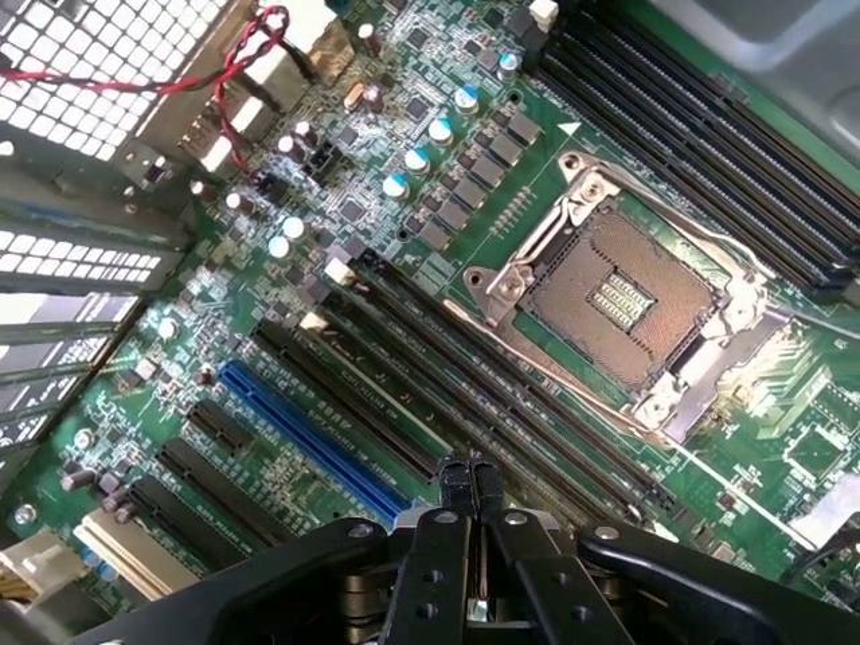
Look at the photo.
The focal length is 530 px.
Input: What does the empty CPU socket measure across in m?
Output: 0.060 m.
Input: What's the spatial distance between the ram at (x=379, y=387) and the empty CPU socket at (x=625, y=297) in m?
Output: 0.099 m.
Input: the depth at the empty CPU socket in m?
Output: 0.196 m.
